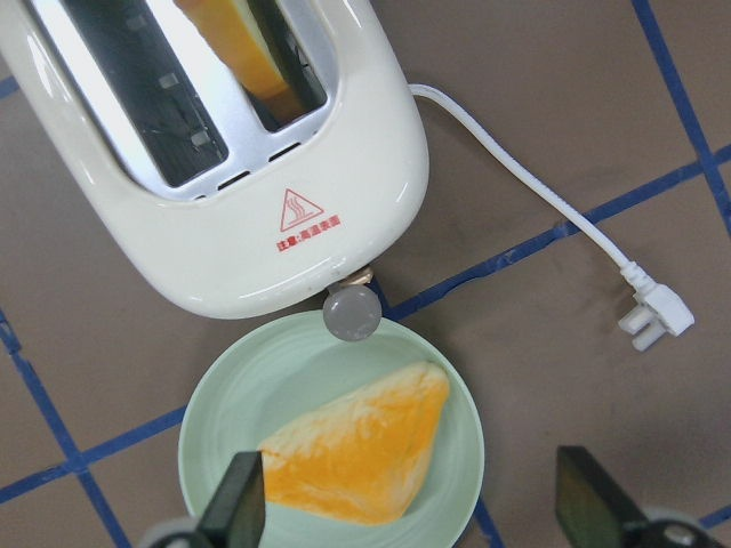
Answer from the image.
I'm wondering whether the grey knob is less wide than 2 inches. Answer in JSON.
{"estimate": true}
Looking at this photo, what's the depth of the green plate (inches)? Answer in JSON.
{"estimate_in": 13.8}
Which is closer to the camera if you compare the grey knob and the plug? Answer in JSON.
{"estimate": "grey knob"}
